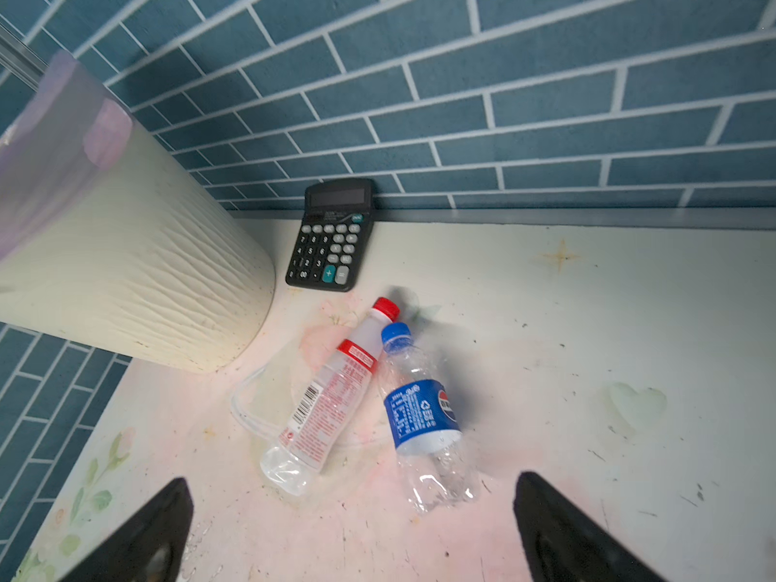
**Question:** The spot occupied by the blue label at (x=420, y=413) is where the black calculator at (x=326, y=259) needs to end up; what move in the camera's left/right, up/down and forward/back directions gets it there? Give it in mm. Positive means right and down and forward.
**Answer:** (88, 140, -184)

**Question:** Destination is the blue-labelled bottle. Moving the black calculator there: closer to the camera or farther from the camera?
**Answer:** closer

**Question:** Which side of the jaws is the blue-labelled bottle on in the picture, left or right?
**Answer:** right

**Question:** Which way does the blue-labelled bottle have to go in the picture to reach the black calculator? Up or down?
**Answer:** up

